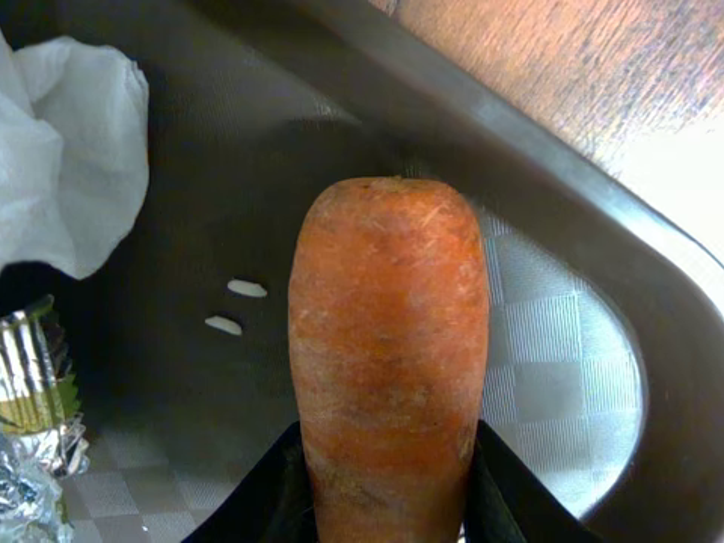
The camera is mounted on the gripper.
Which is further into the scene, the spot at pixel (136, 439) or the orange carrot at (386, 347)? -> The spot at pixel (136, 439).
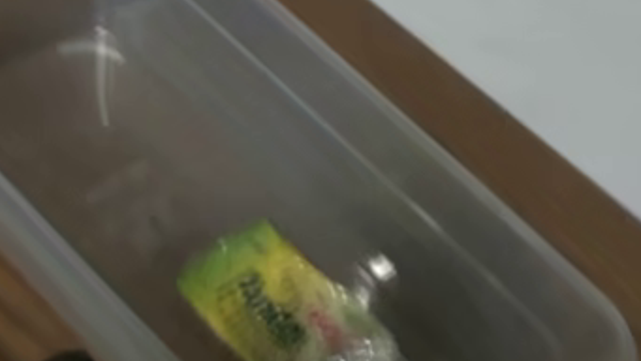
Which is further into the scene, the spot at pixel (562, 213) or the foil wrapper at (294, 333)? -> The spot at pixel (562, 213).
